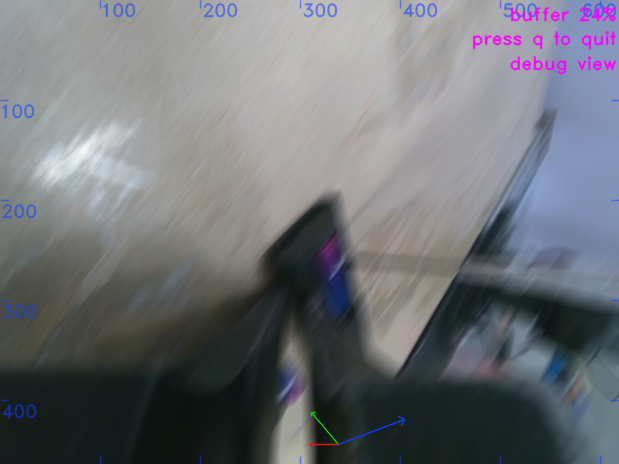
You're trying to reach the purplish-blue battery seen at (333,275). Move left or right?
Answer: Right
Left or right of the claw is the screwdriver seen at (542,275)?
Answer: Right
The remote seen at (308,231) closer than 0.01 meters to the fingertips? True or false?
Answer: False
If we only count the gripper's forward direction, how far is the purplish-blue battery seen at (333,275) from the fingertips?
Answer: ~0.013 meters
